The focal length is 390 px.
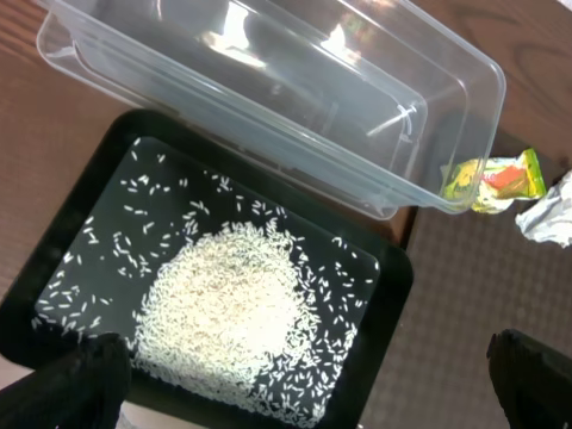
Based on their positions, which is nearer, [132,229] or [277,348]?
[132,229]

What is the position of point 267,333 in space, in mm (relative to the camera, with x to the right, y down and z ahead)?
(-15, 101, 331)

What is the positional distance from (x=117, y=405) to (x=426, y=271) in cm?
34.2

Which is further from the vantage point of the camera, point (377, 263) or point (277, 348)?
point (377, 263)

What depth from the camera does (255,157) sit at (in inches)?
13.25

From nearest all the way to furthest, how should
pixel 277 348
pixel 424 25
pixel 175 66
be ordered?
pixel 175 66 < pixel 424 25 < pixel 277 348

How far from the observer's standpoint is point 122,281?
11.81 inches

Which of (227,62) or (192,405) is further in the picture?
(227,62)

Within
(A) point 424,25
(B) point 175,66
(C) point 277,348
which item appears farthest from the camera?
(C) point 277,348

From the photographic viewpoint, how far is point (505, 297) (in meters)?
0.413

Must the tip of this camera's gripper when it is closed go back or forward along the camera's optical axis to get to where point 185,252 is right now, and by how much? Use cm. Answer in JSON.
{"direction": "forward", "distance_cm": 22.1}

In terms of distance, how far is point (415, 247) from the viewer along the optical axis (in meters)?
0.383

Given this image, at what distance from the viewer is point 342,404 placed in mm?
339

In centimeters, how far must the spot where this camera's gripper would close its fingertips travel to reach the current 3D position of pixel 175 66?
19.0

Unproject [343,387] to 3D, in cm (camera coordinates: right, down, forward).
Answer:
(5.2, 15.6, 34.4)

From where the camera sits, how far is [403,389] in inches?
14.41

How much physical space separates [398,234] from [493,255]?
12.4 cm

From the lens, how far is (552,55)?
18.39 inches

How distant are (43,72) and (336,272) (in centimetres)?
28.5

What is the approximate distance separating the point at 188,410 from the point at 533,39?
1.812ft

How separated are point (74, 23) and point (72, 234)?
0.143 m

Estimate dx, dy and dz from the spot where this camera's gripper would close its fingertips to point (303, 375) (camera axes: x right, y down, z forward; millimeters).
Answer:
(11, 108, 243)

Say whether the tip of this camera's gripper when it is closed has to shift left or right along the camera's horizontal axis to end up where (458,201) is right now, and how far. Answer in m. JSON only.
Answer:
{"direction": "right", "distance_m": 0.123}

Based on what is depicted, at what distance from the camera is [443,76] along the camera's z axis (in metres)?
0.332

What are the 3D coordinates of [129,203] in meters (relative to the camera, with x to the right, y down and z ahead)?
(-0.121, -0.009, 0.306)

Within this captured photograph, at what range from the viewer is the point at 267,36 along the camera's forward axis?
0.351 meters

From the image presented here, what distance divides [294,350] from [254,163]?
0.166 m
